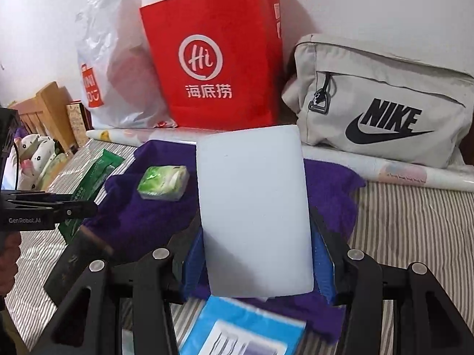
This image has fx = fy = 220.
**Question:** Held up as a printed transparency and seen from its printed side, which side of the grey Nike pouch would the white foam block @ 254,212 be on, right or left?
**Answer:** Left.

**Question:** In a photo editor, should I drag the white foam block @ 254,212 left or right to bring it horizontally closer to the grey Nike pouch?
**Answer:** Right.

